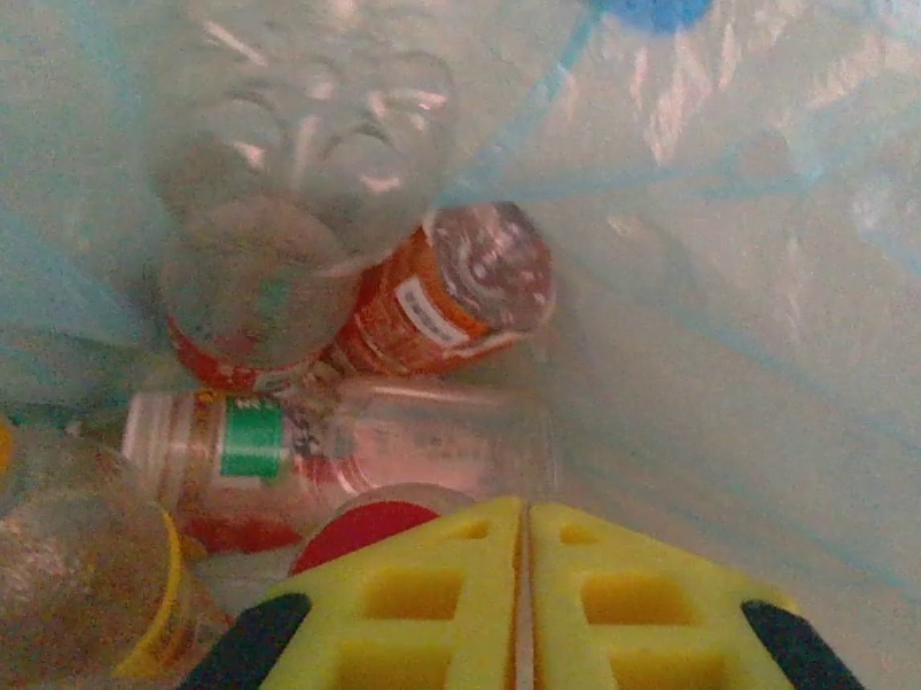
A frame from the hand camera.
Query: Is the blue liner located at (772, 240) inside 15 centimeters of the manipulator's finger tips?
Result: Yes
